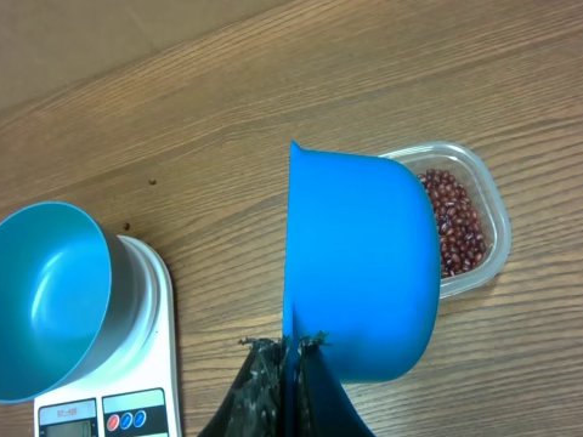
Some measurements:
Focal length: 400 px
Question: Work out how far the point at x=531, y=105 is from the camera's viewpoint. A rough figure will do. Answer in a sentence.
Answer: In this image, the depth of the point at x=531, y=105 is roughly 37 centimetres.

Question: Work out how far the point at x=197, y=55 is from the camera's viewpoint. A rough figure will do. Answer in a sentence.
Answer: In this image, the depth of the point at x=197, y=55 is roughly 50 centimetres.

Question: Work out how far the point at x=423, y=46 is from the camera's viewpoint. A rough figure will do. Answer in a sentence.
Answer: In this image, the depth of the point at x=423, y=46 is roughly 42 centimetres.

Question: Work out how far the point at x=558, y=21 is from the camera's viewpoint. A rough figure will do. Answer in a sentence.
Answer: In this image, the depth of the point at x=558, y=21 is roughly 38 centimetres.

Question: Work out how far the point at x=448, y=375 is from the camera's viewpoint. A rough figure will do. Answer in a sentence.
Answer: In this image, the depth of the point at x=448, y=375 is roughly 32 centimetres.

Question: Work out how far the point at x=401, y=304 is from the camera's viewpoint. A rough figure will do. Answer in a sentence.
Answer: In this image, the depth of the point at x=401, y=304 is roughly 10 centimetres.

